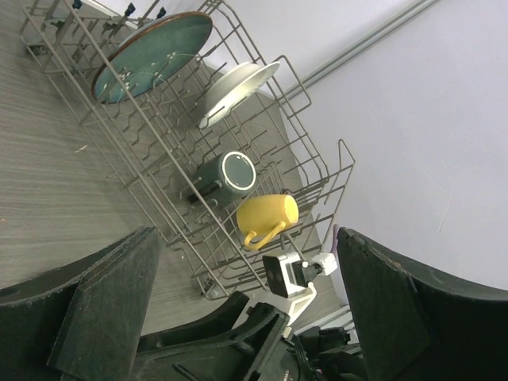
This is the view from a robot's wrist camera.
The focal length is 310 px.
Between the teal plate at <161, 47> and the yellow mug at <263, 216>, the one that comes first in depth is the teal plate.
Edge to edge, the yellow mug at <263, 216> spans 8.1 centimeters.
